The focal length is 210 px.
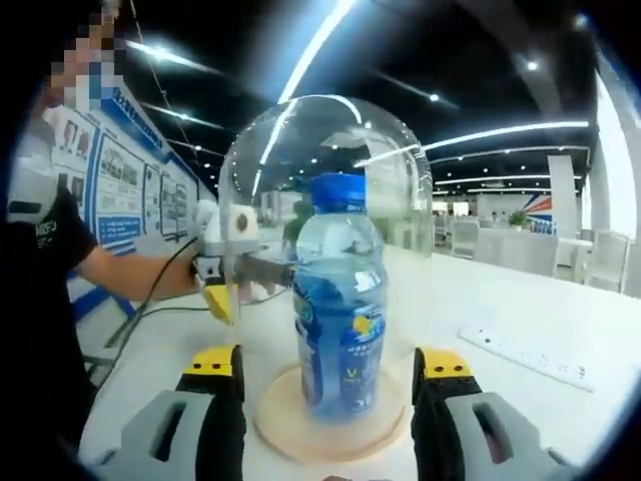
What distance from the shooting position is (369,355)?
13.1cm

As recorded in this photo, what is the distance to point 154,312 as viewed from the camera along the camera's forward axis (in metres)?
0.366

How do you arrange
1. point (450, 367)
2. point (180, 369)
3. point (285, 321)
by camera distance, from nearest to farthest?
point (450, 367), point (180, 369), point (285, 321)

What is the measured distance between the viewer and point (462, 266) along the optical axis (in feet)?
2.364

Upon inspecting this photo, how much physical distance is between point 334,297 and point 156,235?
3.383 m

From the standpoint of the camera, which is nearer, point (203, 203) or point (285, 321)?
point (203, 203)

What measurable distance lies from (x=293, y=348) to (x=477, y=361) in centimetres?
28.0

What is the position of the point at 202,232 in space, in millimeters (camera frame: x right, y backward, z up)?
(-158, -233, 16)

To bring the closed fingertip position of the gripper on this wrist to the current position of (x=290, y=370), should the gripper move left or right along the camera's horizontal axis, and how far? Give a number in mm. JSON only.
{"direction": "left", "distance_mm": 56}

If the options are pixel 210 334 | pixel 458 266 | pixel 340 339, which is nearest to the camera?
pixel 340 339

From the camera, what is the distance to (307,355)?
0.458ft

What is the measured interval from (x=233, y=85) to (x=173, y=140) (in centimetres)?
188.3

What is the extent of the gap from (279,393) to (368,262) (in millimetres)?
173

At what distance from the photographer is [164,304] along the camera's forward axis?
0.413m

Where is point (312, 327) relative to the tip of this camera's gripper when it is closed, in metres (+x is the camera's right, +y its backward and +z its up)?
(-0.021, -0.002, 0.003)

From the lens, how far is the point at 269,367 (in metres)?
0.248

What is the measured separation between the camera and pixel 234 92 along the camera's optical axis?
2.193 meters

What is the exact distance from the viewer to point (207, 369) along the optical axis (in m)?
0.070

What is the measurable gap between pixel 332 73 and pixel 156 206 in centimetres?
315.5

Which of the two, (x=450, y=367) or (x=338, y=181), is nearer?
(x=450, y=367)

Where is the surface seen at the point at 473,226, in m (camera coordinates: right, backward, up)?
(1.835, -2.219, 0.238)

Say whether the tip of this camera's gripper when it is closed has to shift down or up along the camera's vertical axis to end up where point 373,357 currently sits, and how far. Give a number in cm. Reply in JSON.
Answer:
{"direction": "down", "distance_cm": 2.5}

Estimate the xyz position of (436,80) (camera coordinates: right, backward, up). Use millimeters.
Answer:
(1431, -1882, 2193)

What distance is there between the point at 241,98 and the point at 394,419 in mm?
3480

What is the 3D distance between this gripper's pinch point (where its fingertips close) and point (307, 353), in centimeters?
3.5

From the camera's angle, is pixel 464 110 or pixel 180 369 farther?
pixel 464 110

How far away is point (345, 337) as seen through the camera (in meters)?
0.124
